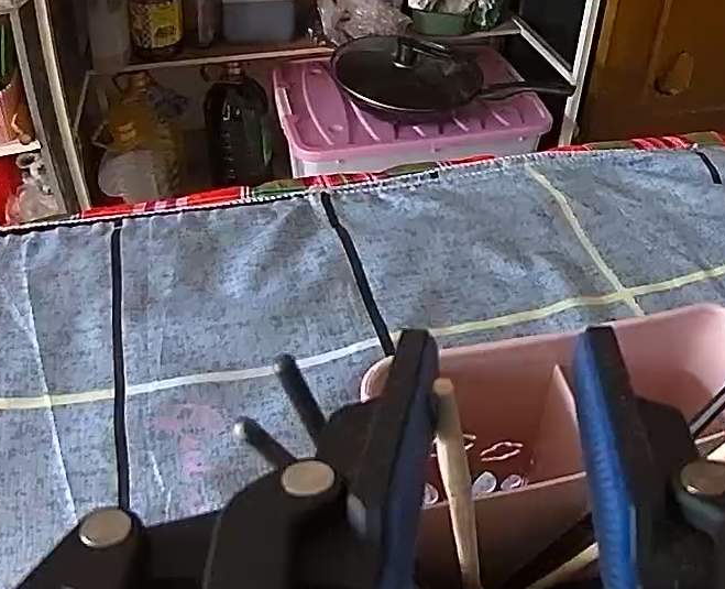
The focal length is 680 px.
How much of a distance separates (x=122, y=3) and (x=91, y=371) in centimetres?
108.7

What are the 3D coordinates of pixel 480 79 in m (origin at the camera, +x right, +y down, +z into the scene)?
(0.224, -0.416, 1.255)

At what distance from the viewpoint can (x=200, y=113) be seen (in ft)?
4.997

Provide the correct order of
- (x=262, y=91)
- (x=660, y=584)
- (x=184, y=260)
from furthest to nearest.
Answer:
1. (x=262, y=91)
2. (x=184, y=260)
3. (x=660, y=584)

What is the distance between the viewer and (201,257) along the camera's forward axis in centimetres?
45.8

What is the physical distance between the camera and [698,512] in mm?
74

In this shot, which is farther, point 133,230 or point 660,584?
point 133,230

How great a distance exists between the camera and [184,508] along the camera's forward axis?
32.8 cm

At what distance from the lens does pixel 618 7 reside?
1.280 meters

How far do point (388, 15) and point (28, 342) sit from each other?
1.170m

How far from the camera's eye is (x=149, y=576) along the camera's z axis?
3.09 inches

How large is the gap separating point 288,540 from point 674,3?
1.566m

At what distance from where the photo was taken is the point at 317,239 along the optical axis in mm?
468

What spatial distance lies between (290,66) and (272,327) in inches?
43.76

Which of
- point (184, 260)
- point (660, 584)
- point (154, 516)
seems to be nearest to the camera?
point (660, 584)

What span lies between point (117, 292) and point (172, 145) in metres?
1.115

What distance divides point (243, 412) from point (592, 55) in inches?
49.35

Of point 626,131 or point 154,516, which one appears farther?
point 626,131

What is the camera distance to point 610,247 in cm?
47.0

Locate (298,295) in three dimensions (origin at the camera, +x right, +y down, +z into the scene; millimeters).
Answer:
(-41, 1, 433)

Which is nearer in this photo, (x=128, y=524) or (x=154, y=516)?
(x=128, y=524)

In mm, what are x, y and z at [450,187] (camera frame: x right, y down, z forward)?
(67, -81, 511)

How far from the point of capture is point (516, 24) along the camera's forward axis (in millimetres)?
1448
